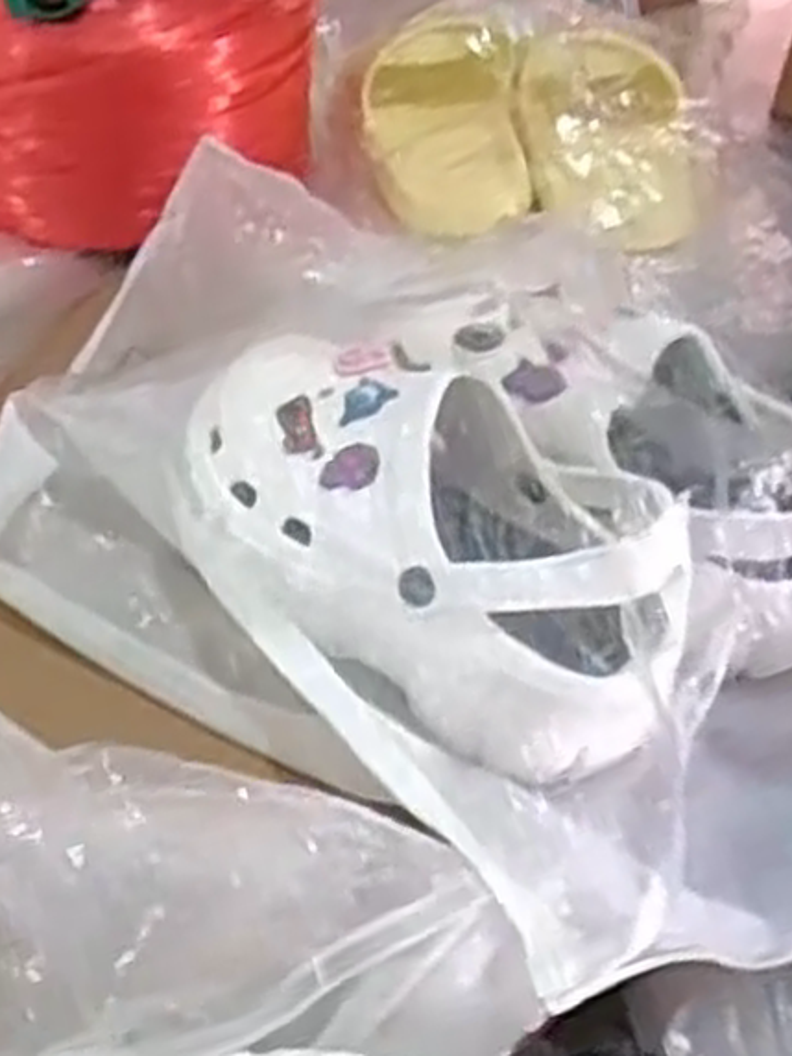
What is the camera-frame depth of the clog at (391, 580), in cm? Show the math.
Opposite edges: (257, 343), (650, 736)
Physical span across the line of sight ≈ 23.4 cm
Apparent span = √((650 − 257)² + (736 − 343)²) = 556 px
Focal length ≈ 1420 px
Distance = focal length × physical span / apparent span = 1420 × 23.4 / 556 = 59.8 cm
